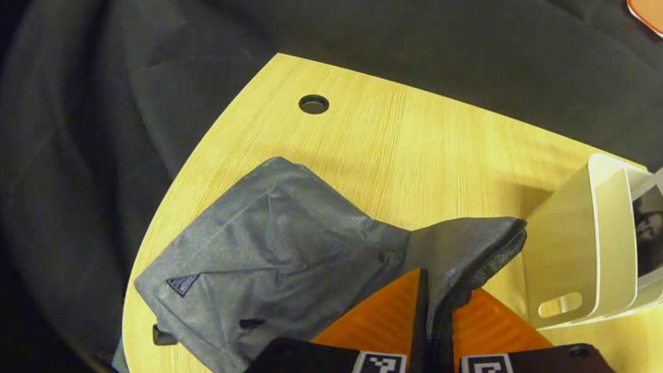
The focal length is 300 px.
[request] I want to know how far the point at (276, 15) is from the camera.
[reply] I'd say 20.6 inches.
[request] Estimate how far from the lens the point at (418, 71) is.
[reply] Looks like 22.3 inches.
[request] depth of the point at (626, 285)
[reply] Close to 8.5 inches.
